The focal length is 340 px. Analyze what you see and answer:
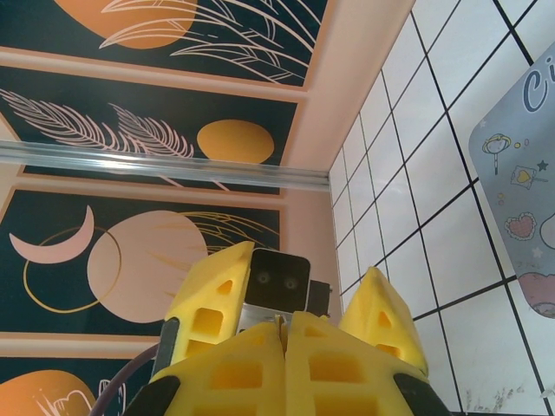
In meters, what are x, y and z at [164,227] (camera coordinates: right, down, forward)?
(-0.259, 0.036, 0.785)

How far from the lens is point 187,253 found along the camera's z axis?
76.5cm

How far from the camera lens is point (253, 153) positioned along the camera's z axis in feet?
2.731

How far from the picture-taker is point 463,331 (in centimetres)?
33.5

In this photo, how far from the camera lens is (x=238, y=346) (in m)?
0.075

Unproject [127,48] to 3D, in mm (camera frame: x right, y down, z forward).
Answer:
(-256, -280, 581)

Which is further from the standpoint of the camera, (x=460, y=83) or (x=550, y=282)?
(x=460, y=83)

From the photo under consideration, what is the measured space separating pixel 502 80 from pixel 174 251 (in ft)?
2.167

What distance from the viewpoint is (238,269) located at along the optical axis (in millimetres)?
124

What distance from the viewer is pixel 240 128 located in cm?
75.7

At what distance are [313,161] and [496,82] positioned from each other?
554mm

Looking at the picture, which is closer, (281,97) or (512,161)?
(512,161)

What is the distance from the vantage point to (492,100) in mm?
320

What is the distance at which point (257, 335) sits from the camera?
8.0 cm

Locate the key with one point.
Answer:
(280, 321)

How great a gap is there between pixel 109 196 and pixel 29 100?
0.805 ft

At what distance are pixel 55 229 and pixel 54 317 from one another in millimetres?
193

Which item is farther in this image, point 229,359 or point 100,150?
point 100,150

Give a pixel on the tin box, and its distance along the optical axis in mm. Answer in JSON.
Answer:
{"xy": [520, 173], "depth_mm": 194}
